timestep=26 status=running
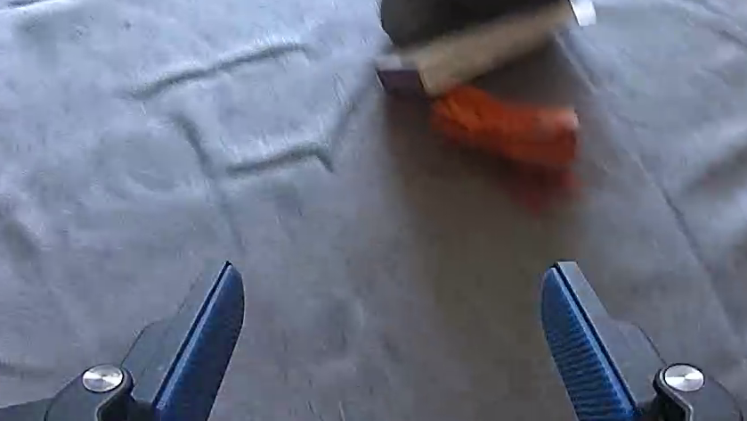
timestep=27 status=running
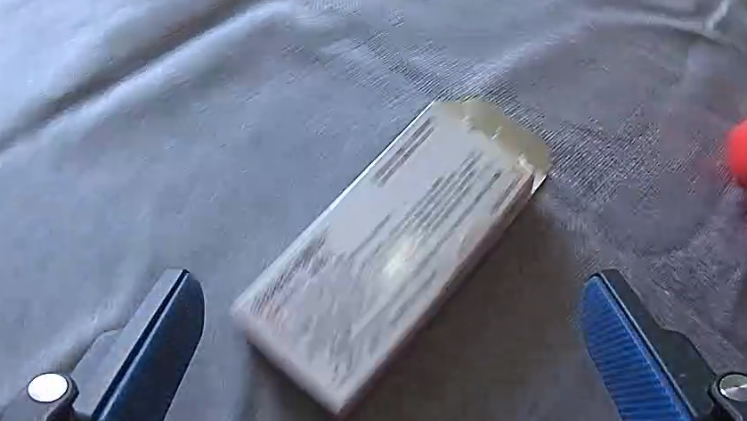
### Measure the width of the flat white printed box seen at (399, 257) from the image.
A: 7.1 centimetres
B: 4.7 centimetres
B

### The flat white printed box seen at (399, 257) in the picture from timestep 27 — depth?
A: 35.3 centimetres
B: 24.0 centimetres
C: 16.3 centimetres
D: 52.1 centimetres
C

